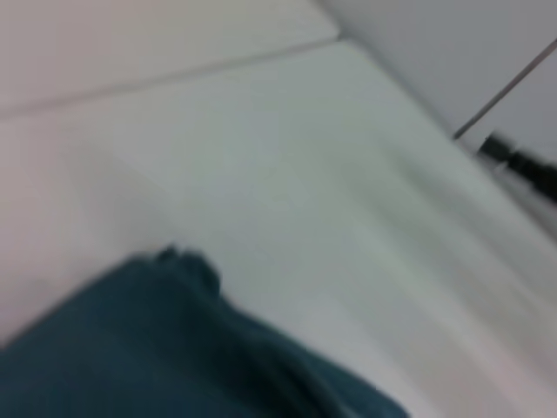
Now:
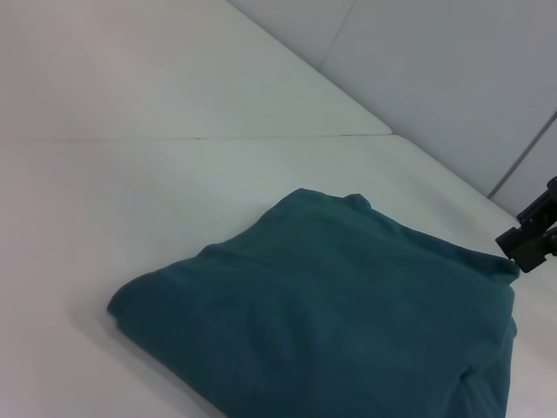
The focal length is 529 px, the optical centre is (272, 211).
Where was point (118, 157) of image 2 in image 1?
out of view
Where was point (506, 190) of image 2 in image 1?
[482, 127]
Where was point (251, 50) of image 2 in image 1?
out of view
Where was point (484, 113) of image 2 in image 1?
[471, 15]
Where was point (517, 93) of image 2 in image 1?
out of view
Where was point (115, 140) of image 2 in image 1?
out of view
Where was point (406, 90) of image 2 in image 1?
out of view
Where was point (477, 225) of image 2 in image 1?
[427, 196]
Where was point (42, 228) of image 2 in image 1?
out of view
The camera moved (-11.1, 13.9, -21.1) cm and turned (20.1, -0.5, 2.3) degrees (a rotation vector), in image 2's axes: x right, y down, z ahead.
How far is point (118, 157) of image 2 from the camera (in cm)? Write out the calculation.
Match in image 1: out of view, so can't triangulate
Depth by eye ≈ 43.6 cm
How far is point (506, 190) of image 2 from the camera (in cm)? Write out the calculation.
Match in image 1: (482, 127)
Lens distortion: small
Corrected for the turn = (482, 127) rotated by (-20.1, 0.5, -2.3) degrees = (488, 306)
Parallax in y = 306 - 190 = 116 px
Pixels from centre = 306 - 211 = 95 px
Depth = (focal length * move down - pixels from centre * move ahead) / parallax = (529 * 13.9 - 95 * (-21.1)) / 116 = (7353.1 - (-2004.5)) / 116 = 9357.6 / 116 = 80.7 cm
